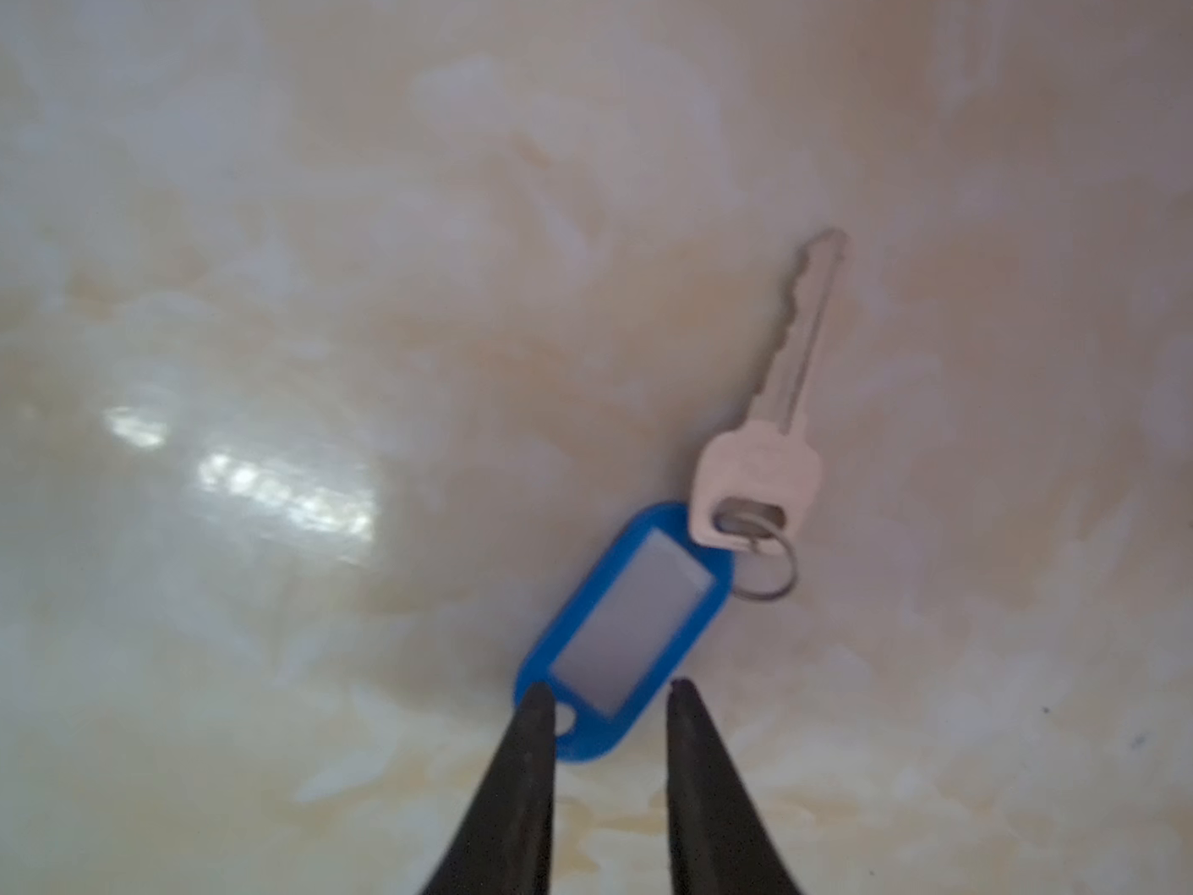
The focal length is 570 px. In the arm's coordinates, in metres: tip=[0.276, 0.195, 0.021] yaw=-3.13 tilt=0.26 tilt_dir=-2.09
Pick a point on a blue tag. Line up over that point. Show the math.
Blue tag: at (631, 623)
Where the gripper would land: (594, 667)
Error right in the picture ≈ 0.007 m
Error up in the picture ≈ 0.008 m
Picture right, in the arm's axes = (cos(yaw), sin(yaw)) = (cos(-3.13), sin(-3.13)) = (-1.000, -0.012)
Picture up, in the arm's axes = (-sin(yaw), cos(yaw)) = (0.012, -1.000)
Move = error right × picture right + error up × picture up = 0.007 × (-1.000, -0.012) + 0.008 × (0.012, -1.000) = (-0.007, -0.008) m
New position = tip + move = (0.276, 0.195) + (-0.007, -0.008) = (0.269, 0.187) m
Length of the move = √((-0.007)² + (-0.008)²) = 0.011 m
Lined up to begin with (within 0.02 m)? 0.011 < 0.02, so yes
